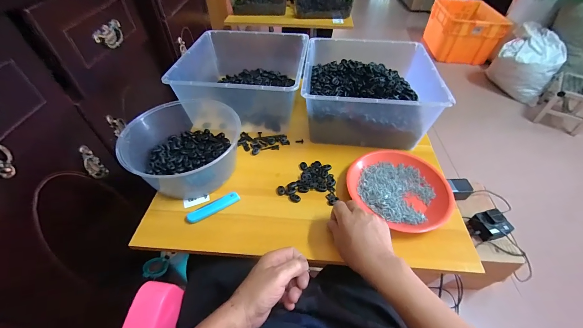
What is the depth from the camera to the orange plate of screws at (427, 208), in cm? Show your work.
Edge pixels: (347, 190), (452, 190)
Real span across the line of sight ≈ 20.6 cm
Span in the image = 452 − 347 = 105 px
Focal length ≈ 260 px
Depth = focal length × real span ÷ span in the image = 260 × 20.6 ÷ 105 = 51.0 cm
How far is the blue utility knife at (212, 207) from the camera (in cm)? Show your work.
Edge pixels: (186, 221), (238, 194)
Real span across the line of sight ≈ 11.3 cm
Span in the image = √((238 − 186)² + (221 − 194)²) = 59 px
Depth = focal length × real span ÷ span in the image = 260 × 11.3 ÷ 59 = 49.8 cm
